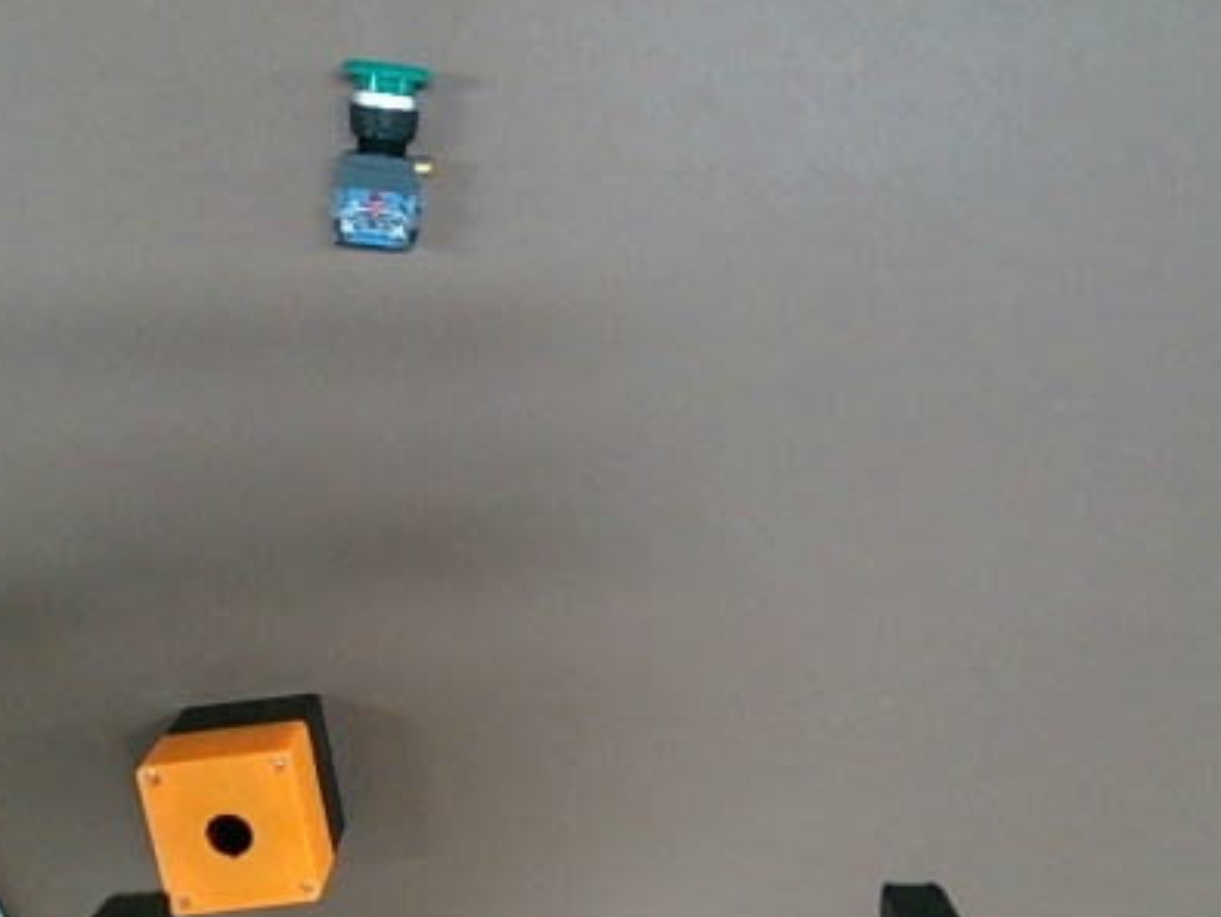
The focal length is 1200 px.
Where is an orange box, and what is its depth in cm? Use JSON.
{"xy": [240, 791], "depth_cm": 54.6}
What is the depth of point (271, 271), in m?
0.550
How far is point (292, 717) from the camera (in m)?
0.585
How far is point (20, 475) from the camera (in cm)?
57.2
